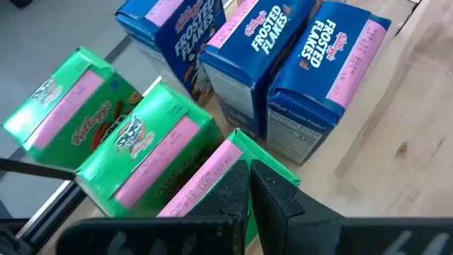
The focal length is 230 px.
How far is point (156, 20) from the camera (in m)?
0.151
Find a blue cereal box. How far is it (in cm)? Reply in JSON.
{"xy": [321, 74], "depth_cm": 11.7}
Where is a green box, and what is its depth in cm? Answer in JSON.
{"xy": [132, 173], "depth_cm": 11.7}
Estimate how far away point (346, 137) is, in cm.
27.1
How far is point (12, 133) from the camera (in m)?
0.138
